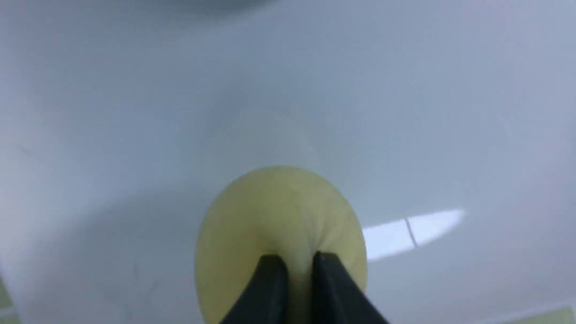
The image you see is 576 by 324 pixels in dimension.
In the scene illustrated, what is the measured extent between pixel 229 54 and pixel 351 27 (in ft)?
0.142

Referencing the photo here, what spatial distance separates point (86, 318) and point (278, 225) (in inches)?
3.93

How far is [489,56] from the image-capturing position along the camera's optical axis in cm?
18.2

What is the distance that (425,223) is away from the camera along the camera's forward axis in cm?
19.4

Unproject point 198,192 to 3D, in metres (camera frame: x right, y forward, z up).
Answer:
(-0.032, 0.174, -0.011)

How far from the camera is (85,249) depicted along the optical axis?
0.171 m

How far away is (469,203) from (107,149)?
139 mm

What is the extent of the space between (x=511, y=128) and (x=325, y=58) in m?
0.080

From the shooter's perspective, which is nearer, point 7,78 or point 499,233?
point 7,78

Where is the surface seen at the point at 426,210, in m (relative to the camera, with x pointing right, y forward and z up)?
(0.055, 0.192, -0.019)

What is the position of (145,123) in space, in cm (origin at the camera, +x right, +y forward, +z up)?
(-4.9, 16.5, 1.3)

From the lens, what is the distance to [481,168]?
0.632 ft

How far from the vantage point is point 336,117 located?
6.94 inches

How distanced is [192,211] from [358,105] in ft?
0.236

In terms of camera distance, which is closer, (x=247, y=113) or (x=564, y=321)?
(x=247, y=113)

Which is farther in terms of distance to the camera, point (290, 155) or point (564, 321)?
point (564, 321)

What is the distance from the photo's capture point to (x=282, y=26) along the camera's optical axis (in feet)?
0.540

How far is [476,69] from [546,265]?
9.0 cm

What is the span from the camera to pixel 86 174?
16.4 centimetres

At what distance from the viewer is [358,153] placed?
181mm

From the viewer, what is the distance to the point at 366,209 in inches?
7.39
